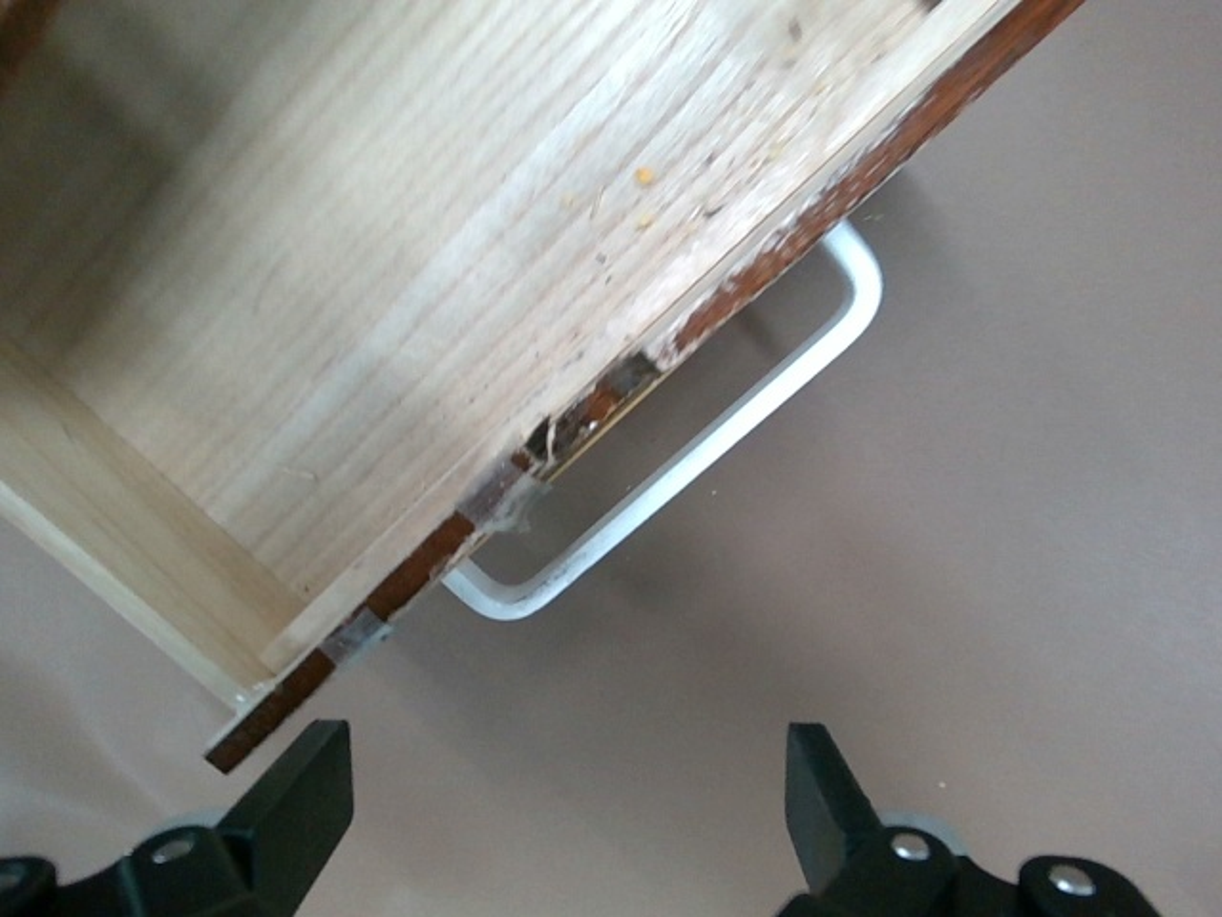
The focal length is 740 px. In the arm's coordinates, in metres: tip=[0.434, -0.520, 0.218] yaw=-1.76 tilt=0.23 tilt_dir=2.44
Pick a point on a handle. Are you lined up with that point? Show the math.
Handle: at (499, 600)
Spot straight below the gripper: (647, 460)
Gap right in the image ≈ -0.040 m
Gap up in the image ≈ -0.010 m
Image right, in the arm's axes = (cos(yaw), sin(yaw)) = (cos(-1.76), sin(-1.76)) = (-0.188, -0.982)
Image up, in the arm's axes = (-sin(yaw), cos(yaw)) = (0.982, -0.188)
Move = gap right * image right + gap up * image up = -0.040 * (-0.188, -0.982) + (-0.010) * (0.982, -0.188) = (-0.002, 0.041) m
Target = tip + move = (0.434, -0.520) + (-0.002, 0.041) = (0.432, -0.479) m
Length of the move = sqrt((-0.002)^2 + 0.041^2) = 0.041 m
Lined up (within 0.02 m)? 0.041 >= 0.02, so no
